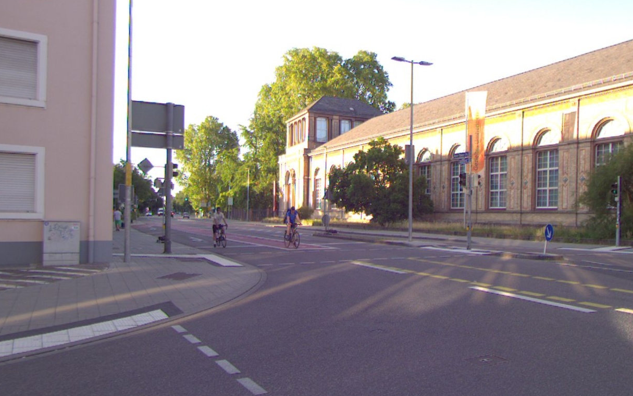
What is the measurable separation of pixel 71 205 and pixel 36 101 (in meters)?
2.56

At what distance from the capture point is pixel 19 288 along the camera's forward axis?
9066 millimetres

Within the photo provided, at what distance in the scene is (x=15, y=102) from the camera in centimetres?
1265

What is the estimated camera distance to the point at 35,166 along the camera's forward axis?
12851 mm

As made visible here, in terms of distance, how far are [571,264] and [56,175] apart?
13880mm

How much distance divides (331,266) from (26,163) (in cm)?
805

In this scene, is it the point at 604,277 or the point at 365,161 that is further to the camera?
the point at 365,161

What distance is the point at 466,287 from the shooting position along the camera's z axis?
1007cm

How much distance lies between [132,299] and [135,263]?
4.57 m

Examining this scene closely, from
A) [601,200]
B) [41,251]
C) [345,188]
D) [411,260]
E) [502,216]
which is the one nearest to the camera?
[41,251]

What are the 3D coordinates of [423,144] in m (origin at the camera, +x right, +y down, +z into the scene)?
(10.69, -5.09, 50.92)

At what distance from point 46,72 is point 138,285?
6.33m

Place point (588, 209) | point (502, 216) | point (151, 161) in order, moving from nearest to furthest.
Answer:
point (151, 161) → point (588, 209) → point (502, 216)

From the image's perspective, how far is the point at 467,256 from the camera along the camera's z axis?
55.0ft

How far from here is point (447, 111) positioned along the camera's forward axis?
49003mm

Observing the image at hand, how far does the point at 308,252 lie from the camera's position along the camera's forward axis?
18.1 m

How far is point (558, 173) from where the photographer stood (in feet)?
120

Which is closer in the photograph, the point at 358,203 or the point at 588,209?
the point at 588,209

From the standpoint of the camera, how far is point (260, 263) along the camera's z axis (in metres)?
14.8

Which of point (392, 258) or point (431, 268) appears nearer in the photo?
point (431, 268)

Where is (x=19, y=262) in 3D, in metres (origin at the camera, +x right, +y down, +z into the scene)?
(-6.89, 1.46, 12.09)

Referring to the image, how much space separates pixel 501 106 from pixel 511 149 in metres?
3.43

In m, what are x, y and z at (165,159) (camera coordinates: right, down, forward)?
(-5.24, -1.29, 18.01)
